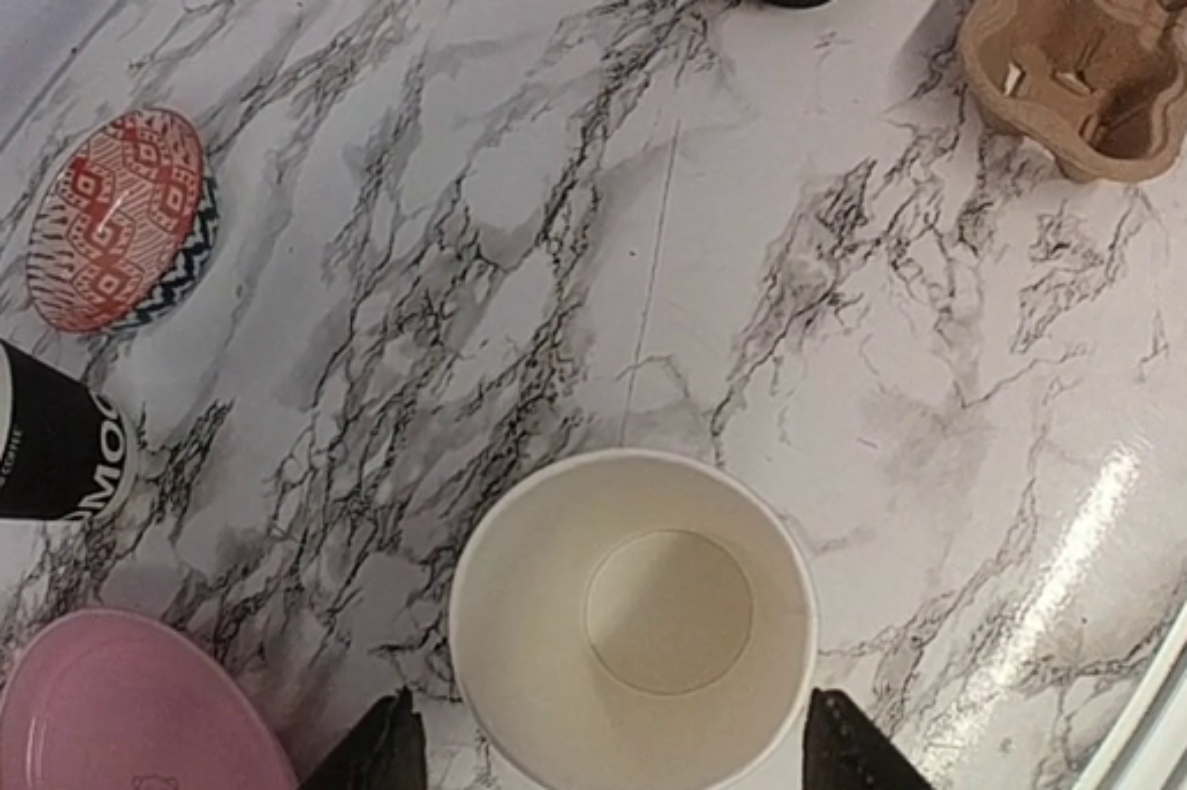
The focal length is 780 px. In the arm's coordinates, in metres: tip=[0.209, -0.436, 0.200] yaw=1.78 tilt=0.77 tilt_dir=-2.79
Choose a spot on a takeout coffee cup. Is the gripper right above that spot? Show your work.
Takeout coffee cup: at (632, 602)
Where the gripper would land: (686, 642)
Error right in the picture ≈ -0.019 m
Error up in the picture ≈ 0.015 m
Picture right, in the arm's axes = (cos(yaw), sin(yaw)) = (cos(1.78), sin(1.78)) = (-0.208, 0.978)
Picture up, in the arm's axes = (-sin(yaw), cos(yaw)) = (-0.978, -0.208)
Move = error right × picture right + error up × picture up = -0.019 × (-0.208, 0.978) + 0.015 × (-0.978, -0.208) = (-0.011, -0.022) m
Target = tip + move = (0.209, -0.436) + (-0.011, -0.022) = (0.198, -0.458) m
Distance to move = √((-0.011)² + (-0.022)²) = 0.025 m
Lined up (within 0.02 m)? 0.025 ≥ 0.02, so no
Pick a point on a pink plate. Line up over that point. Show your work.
Pink plate: at (137, 758)
Where the gripper would land: (686, 642)
Error right in the picture ≈ -0.252 m
Error up in the picture ≈ -0.073 m
Picture right, in the arm's axes = (cos(yaw), sin(yaw)) = (cos(1.78), sin(1.78)) = (-0.208, 0.978)
Picture up, in the arm's axes = (-sin(yaw), cos(yaw)) = (-0.978, -0.208)
Move = error right × picture right + error up × picture up = -0.252 × (-0.208, 0.978) + (-0.073) × (-0.978, -0.208) = (0.124, -0.231) m
Target = tip + move = (0.209, -0.436) + (0.124, -0.231) = (0.333, -0.667) m
Distance to move = √(0.124² + (-0.231)²) = 0.262 m
Lined up to begin with (within 0.02 m)? 0.262 ≥ 0.02, so no
